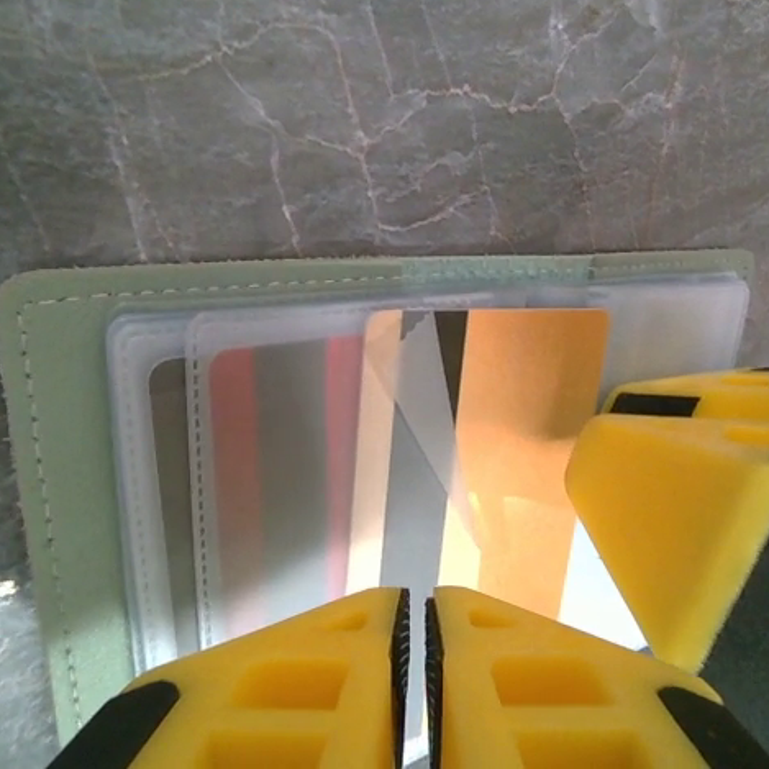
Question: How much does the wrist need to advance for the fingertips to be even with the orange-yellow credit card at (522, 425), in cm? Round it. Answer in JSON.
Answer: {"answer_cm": 4}

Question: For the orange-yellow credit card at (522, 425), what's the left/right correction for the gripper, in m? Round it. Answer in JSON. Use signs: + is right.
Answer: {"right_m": 0.02}

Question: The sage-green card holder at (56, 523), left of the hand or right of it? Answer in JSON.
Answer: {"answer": "left"}

